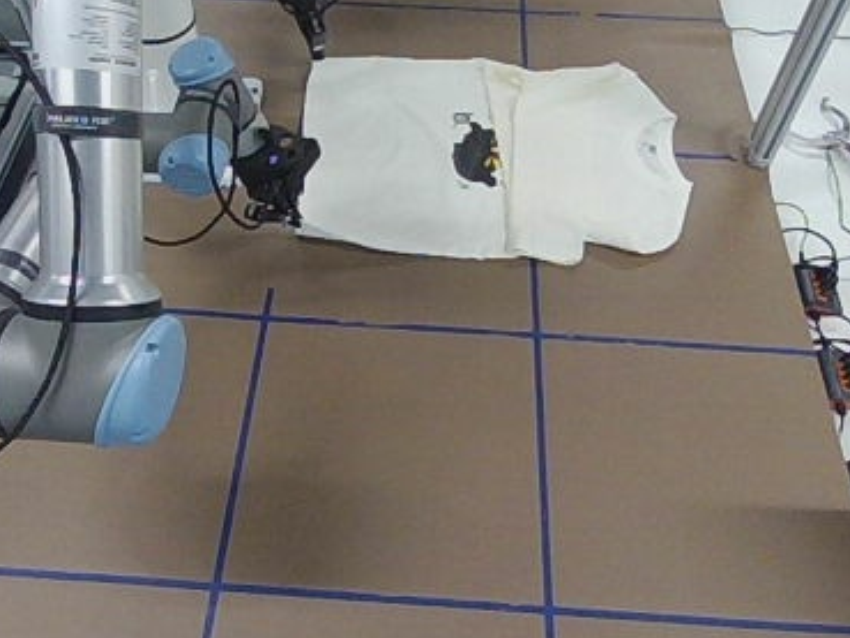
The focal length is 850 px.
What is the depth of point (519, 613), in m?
1.005
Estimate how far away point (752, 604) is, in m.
1.012
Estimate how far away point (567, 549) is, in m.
1.052
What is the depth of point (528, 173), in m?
1.429
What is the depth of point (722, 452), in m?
1.130
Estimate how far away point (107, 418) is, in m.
0.702
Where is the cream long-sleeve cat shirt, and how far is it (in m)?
(434, 157), 1.453 m
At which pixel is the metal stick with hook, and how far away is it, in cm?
(841, 139), 163.3 cm
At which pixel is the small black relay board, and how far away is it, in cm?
(818, 284), 138.2 cm
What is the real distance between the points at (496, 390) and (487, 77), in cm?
68.2
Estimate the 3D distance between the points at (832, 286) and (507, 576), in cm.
77.2
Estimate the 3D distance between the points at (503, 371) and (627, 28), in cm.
86.2
